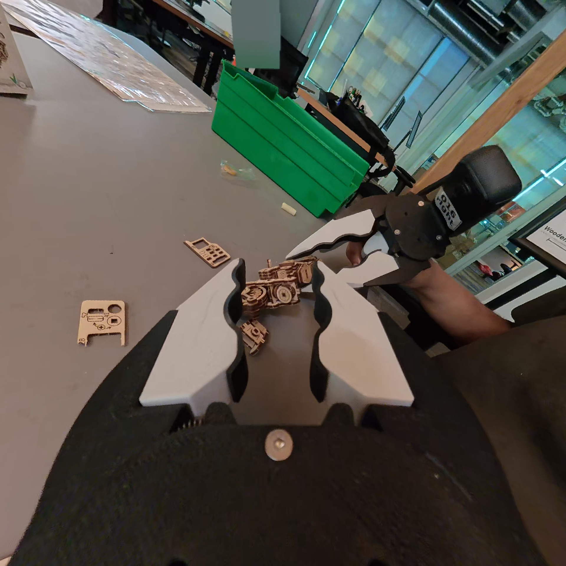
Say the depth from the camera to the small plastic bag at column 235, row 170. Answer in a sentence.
Its depth is about 382 millimeters.
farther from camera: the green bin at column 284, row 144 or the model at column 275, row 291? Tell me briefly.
Looks like the green bin.
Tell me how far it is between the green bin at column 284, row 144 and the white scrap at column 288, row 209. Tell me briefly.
Roughly 115 millimeters in a straight line.
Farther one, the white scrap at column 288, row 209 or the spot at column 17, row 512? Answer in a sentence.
The white scrap at column 288, row 209 is the farther one.
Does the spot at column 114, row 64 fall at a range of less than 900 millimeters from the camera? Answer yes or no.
Yes.
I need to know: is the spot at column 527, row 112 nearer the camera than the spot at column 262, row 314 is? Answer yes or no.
No.
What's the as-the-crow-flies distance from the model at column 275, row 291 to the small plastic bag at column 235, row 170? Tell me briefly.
Somewhere around 270 millimeters.
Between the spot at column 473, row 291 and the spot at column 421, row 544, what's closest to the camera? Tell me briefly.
Looks like the spot at column 421, row 544.
